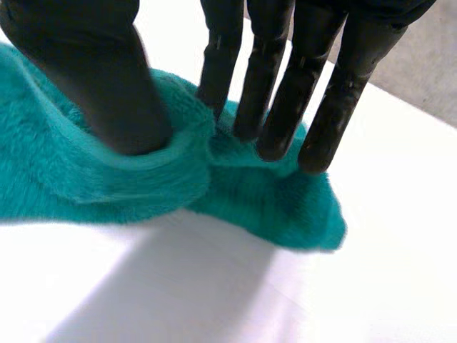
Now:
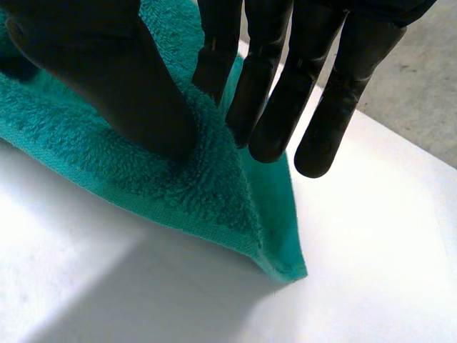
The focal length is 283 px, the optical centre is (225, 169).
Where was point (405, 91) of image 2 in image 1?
out of view
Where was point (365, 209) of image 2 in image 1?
[445, 223]
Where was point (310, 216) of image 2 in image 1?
[395, 235]
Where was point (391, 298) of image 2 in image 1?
out of view
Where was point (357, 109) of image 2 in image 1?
[414, 106]
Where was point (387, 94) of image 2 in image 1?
[449, 89]
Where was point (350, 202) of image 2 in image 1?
[429, 216]
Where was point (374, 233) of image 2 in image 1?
out of view
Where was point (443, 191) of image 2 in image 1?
out of view
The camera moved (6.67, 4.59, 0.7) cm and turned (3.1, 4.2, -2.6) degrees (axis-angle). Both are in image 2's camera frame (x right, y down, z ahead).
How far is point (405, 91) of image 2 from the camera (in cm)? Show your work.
Same point in image 1: out of view, so can't triangulate
Depth by eye ≈ 53.7 cm
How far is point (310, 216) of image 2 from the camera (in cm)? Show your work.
Same point in image 1: (395, 235)
Lens distortion: small
Corrected for the turn = (395, 235) rotated by (-3.1, -4.2, 2.6) degrees = (367, 255)
Parallax in x = 367 - 310 = 57 px
Pixels from centre = 367 - 225 = 142 px
Depth = (focal length * move right - pixels from centre * move ahead) / parallax = (283 * 6.67 - 142 * 0.7) / 57 = (1887.61 - 99.4) / 57 = 1788.21 / 57 = 31.4 cm
